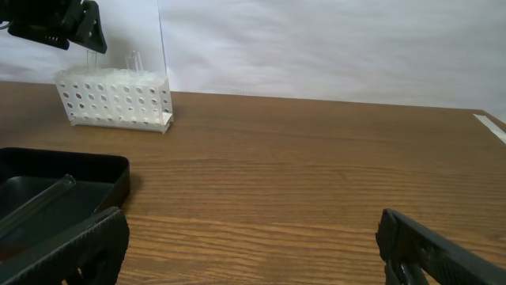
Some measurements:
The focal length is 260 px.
**Can you tell me the distance from the gripper's fingers to the rack located at [115, 100]? Round it.**
Distance is 0.43 meters.

